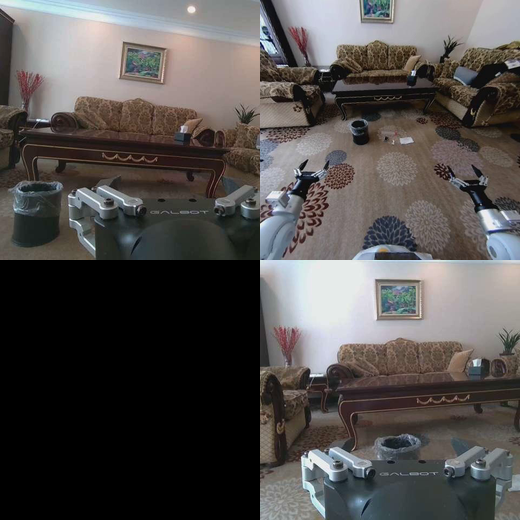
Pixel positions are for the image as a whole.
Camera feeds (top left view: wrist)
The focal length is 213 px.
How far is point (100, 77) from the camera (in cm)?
375.9
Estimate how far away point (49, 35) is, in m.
3.601
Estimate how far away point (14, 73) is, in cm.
356.7
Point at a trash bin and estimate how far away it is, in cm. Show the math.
Position in the image: (36, 211)
Endpoints: (36, 245), (38, 181)
Size in the image = sqrt((38 - 36)**2 + (245 - 181)**2) = 64 px
Actual size ~ 34.7 cm
Depth = focal length * actual size / size in the image = 213 * 34.7 / 64 = 115.5 cm
